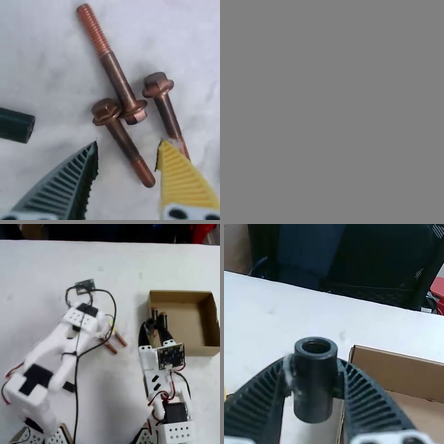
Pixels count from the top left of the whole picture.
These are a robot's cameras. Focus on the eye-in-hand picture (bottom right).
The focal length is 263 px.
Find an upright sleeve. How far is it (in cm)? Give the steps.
Position in the image: (315, 381)
Endpoints: (310, 337), (310, 423)
Size in the image = 423 - 337 = 86 px
Actual size: about 4.0 cm
Distance from the camera = focal length * actual size / size in the image = 263 * 4.0 / 86 = 12.2 cm
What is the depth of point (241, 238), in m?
1.744
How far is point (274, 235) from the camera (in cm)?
60.4
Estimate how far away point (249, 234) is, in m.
1.853
